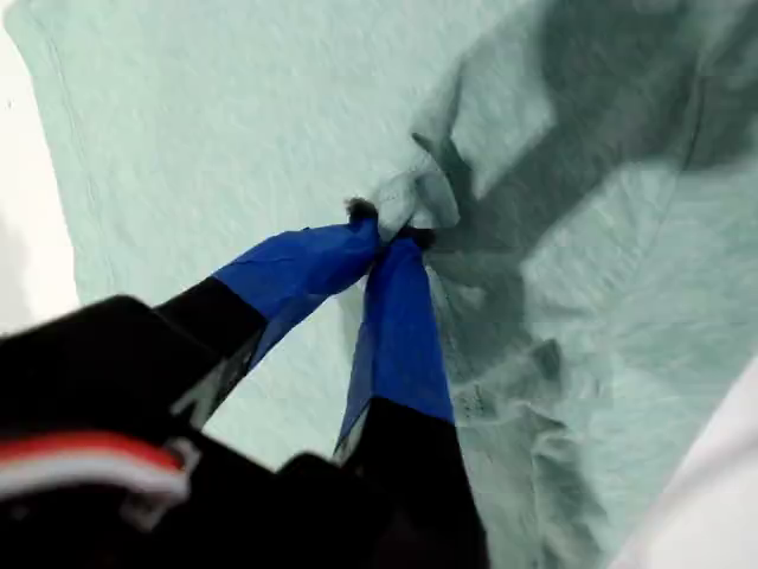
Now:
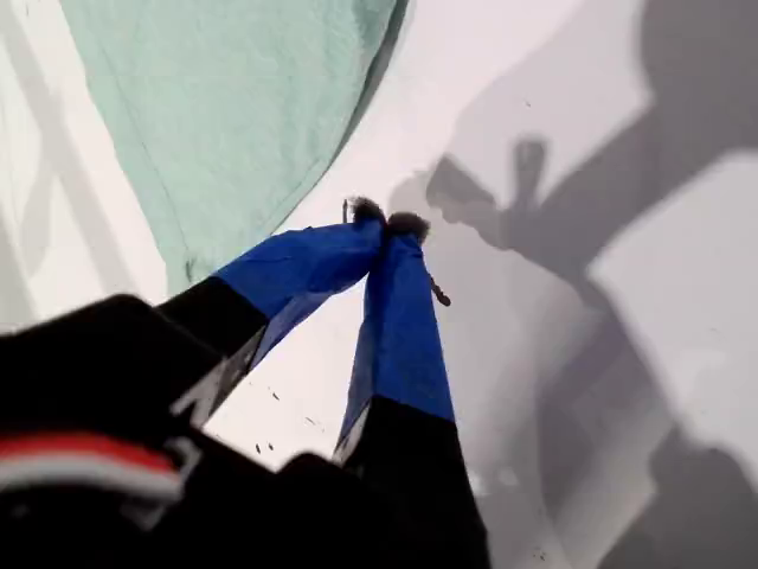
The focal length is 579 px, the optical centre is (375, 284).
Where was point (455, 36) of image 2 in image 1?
out of view
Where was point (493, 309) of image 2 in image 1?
out of view
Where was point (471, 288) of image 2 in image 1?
out of view
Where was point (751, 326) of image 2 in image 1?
out of view
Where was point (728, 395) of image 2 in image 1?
out of view
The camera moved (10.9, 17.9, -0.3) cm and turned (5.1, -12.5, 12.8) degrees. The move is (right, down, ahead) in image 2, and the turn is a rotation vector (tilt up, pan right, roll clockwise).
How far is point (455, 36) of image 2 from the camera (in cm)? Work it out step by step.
Same point in image 1: out of view, so can't triangulate
Estimated depth ≈ 17.0 cm
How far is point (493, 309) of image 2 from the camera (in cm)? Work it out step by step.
Same point in image 1: out of view, so can't triangulate
Estimated depth ≈ 18.1 cm
